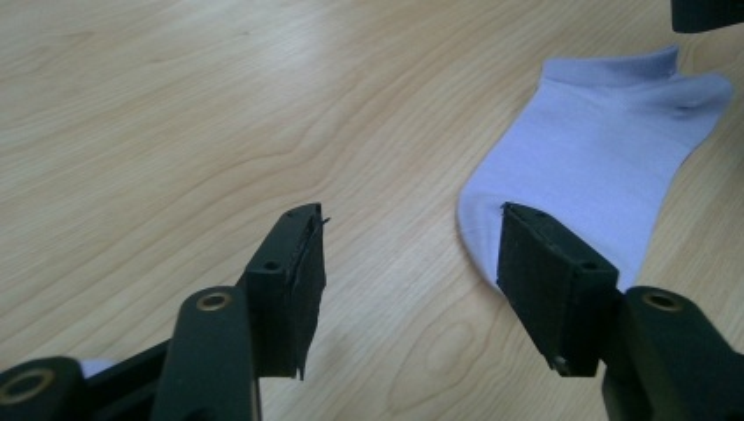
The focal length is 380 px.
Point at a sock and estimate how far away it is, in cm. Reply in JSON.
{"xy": [581, 162], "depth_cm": 19.4}
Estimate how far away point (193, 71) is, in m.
0.222
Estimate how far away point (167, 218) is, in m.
0.172
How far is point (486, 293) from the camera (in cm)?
15.9
